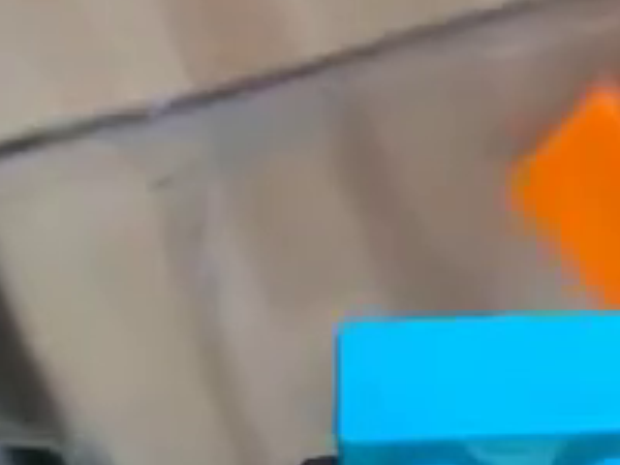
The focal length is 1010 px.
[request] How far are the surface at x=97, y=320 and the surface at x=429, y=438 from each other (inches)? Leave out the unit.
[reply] 7.8
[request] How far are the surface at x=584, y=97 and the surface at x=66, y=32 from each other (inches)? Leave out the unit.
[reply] 4.9
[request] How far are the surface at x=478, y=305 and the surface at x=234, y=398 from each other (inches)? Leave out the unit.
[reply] 2.8
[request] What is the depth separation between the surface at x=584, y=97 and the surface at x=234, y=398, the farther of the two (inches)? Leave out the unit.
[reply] 1.5
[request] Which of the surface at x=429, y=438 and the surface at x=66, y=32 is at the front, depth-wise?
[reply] surface at x=429, y=438
